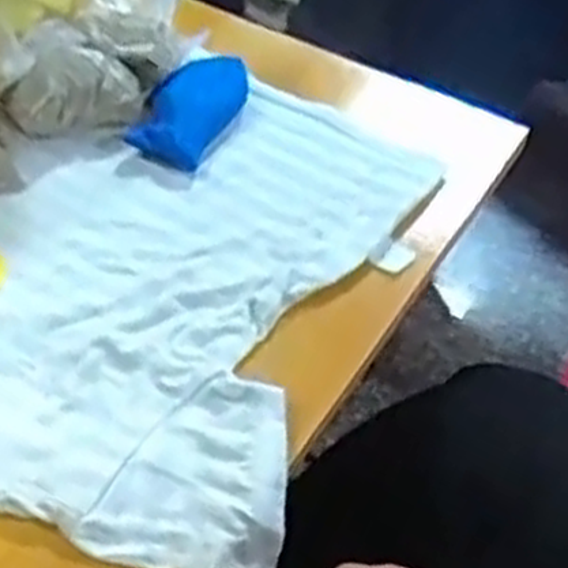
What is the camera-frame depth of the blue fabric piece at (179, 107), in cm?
65.0
